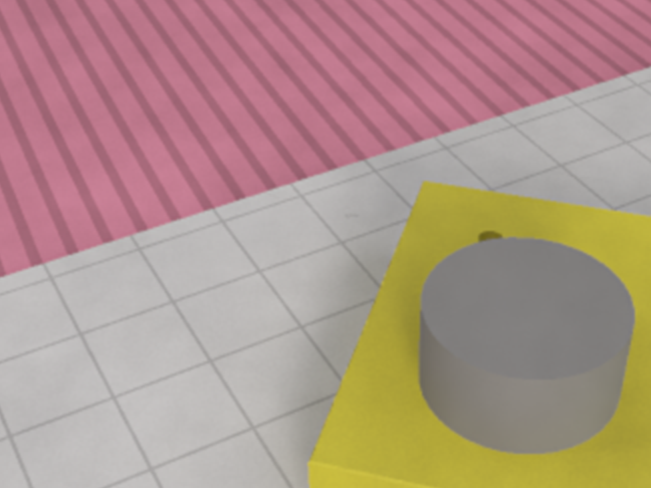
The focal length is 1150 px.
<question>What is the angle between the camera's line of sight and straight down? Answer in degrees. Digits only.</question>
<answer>51</answer>
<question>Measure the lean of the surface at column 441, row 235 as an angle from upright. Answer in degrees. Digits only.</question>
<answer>90</answer>
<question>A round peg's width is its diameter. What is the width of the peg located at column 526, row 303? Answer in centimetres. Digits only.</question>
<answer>4.7</answer>
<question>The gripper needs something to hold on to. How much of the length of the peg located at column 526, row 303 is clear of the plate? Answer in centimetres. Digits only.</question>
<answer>2.3</answer>
